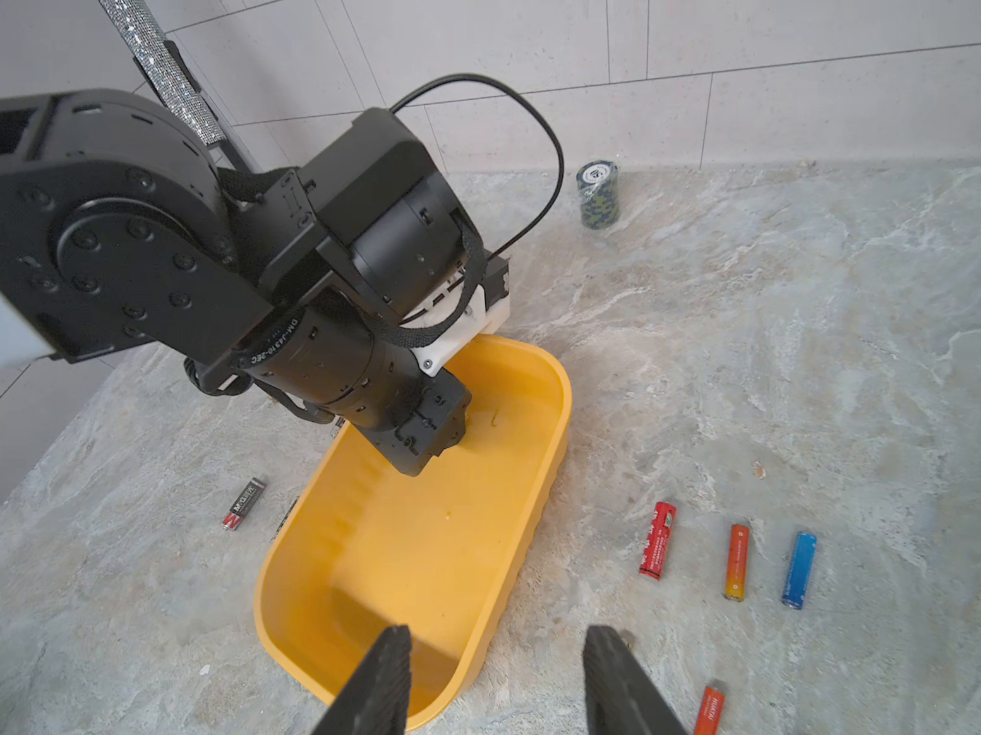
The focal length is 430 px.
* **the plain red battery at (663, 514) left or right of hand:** right
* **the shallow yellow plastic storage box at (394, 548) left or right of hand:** left
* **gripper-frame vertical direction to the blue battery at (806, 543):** down
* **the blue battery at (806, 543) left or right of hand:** right
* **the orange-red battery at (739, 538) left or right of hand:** right
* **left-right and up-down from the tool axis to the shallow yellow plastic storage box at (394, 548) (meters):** left: 0.084; down: 0.167
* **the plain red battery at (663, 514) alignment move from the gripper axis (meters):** right: 0.113; down: 0.106
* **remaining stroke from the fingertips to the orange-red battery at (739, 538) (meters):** 0.147
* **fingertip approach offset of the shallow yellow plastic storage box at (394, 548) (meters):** 0.198
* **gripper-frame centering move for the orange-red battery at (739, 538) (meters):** right: 0.155; down: 0.108
